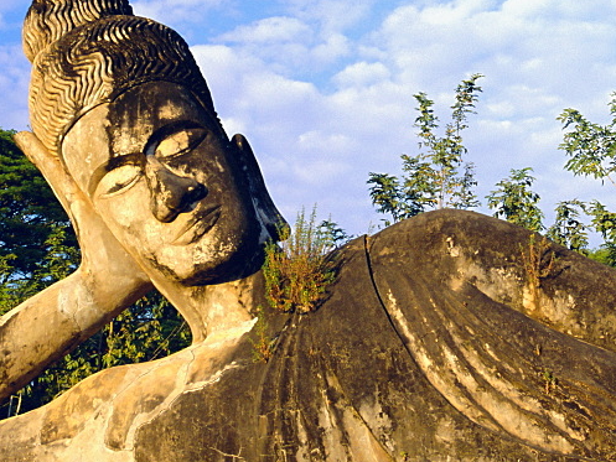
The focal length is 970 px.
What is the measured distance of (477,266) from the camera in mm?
5740

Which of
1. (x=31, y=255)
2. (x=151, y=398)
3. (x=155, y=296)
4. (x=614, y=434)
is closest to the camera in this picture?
(x=614, y=434)

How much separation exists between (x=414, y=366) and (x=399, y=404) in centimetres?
25

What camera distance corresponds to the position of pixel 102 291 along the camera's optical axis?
6404 mm

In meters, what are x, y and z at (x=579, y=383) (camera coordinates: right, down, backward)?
(1.40, 0.79, -5.01)

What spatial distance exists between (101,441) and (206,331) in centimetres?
99

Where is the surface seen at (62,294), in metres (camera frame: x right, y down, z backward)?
(-1.62, 0.42, -6.40)

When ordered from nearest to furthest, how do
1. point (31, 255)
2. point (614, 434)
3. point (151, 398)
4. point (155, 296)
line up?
point (614, 434)
point (151, 398)
point (155, 296)
point (31, 255)

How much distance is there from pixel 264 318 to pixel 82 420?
1264mm

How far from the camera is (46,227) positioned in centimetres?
1721

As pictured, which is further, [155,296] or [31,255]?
[31,255]

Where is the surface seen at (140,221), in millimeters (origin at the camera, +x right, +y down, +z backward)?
(-1047, -62, -6063)

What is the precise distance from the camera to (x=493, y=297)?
18.6ft

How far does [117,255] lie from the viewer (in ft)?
20.9

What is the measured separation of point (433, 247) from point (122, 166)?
203cm

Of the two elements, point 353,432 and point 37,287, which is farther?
point 37,287

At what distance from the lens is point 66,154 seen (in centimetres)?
638

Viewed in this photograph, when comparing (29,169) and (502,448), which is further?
(29,169)

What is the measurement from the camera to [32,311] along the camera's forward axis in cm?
638

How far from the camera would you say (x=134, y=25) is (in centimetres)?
656

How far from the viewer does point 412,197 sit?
31.2 feet

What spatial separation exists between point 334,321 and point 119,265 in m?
1.62

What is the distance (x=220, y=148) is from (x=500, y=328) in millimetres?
2204
